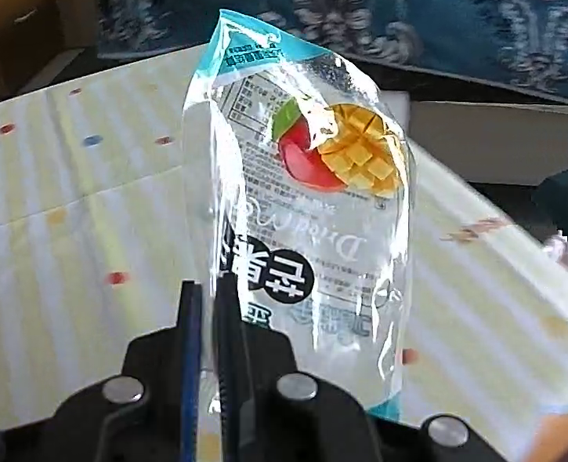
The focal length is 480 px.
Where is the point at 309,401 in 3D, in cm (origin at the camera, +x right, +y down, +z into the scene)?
(0.5, 2.8, 7.8)

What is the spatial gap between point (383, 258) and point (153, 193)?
0.646 feet

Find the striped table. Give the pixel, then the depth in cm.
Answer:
[19, 216], 28.9 cm

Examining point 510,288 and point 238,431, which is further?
point 510,288

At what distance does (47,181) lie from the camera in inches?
12.48

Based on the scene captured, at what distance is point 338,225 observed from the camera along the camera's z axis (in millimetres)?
155

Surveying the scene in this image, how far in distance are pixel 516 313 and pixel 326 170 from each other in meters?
0.15

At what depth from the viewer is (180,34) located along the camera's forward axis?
24.39 inches

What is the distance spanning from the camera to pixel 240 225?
143 mm

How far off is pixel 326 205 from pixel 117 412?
101mm

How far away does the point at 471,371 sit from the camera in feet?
0.71

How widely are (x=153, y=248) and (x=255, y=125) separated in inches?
5.63

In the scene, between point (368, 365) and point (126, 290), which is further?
point (126, 290)

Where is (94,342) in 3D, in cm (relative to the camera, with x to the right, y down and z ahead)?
(-9.3, 5.8, 22.4)

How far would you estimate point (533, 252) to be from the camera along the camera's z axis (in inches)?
10.90

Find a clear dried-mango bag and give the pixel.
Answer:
(313, 201)

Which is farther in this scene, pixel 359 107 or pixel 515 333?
pixel 515 333

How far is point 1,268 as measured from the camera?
25.6 cm

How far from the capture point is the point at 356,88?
0.17 metres
